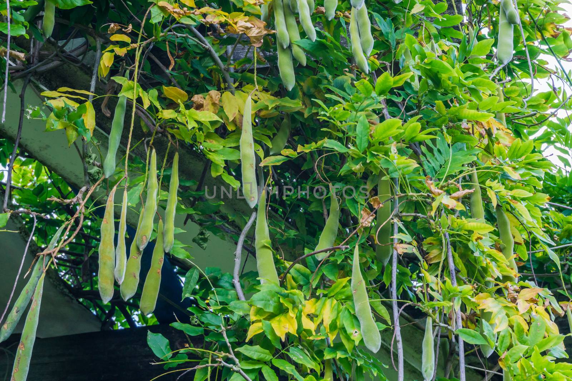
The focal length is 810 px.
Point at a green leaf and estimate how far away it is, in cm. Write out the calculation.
Pixel: (255, 352)
Endpoints: (237, 348), (271, 357)
Size in the image = √((271 - 237)² + (357 - 348)²) = 35 px
Physical size ≈ 4.8 cm
Depth = focal length × physical size / size in the image = 810 × 4.8 / 35 = 111.1 cm
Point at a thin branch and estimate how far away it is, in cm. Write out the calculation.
Pixel: (239, 257)
Endpoints: (239, 299), (254, 211)
Size in the image = √((254 - 239)² + (299 - 211)²) = 89 px
Physical size ≈ 13.0 cm
Depth = focal length × physical size / size in the image = 810 × 13.0 / 89 = 118.3 cm
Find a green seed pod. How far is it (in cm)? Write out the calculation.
Pixel: (107, 251)
Endpoints: (105, 302), (113, 188)
Size in the image = √((113 - 105)² + (302 - 188)²) = 114 px
Physical size ≈ 14.3 cm
Depth = focal length × physical size / size in the image = 810 × 14.3 / 114 = 101.6 cm
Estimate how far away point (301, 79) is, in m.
1.326
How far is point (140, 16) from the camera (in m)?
1.384
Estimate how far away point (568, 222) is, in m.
1.496
